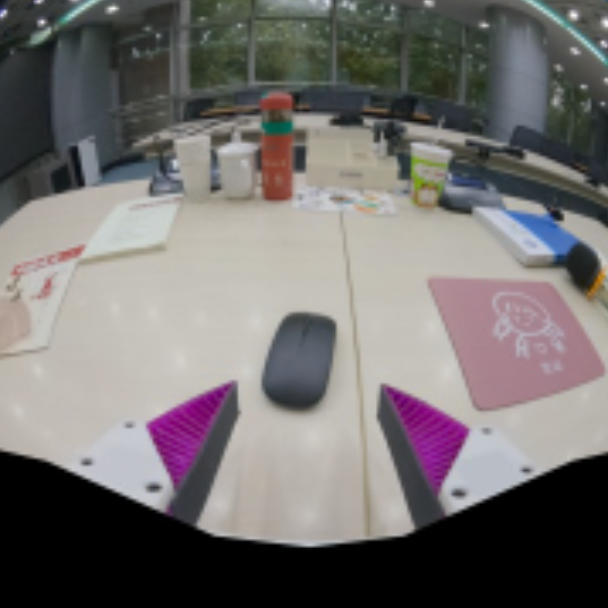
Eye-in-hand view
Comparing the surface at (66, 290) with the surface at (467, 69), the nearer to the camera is the surface at (66, 290).
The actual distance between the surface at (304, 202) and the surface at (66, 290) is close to forty-eight centimetres.
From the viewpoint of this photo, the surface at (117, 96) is three hundred sixty-two centimetres away.
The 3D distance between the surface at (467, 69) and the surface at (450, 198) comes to five hundred eighty-two centimetres.
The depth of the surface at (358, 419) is twenty-four centimetres.
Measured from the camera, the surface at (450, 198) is fifty-seven centimetres away.
